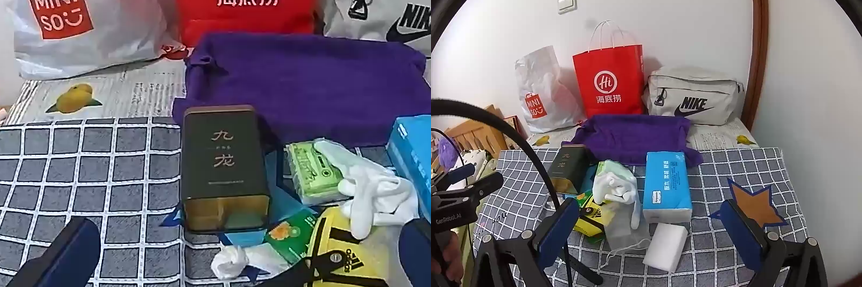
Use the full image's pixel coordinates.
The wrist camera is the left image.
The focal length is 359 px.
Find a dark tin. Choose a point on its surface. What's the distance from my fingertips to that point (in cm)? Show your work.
Where the fingertips would meet: pixel (248, 211), depth ≈ 13.1 cm
Dark tin: pixel (221, 173), depth ≈ 31.6 cm
Ahead = object depth − fingertip depth = 31.6 − 13.1 = 18.5 cm
Right of the fingertips ≈ -2.5 cm
Down from the fingertips ≈ 1.4 cm
Total distance = √(ahead² + right² + down²) = √(18.5² + (-2.5)² + 1.4²) = 18.7 cm
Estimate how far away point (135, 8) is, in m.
0.486
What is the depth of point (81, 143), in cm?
39.9
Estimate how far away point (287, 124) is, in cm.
40.9
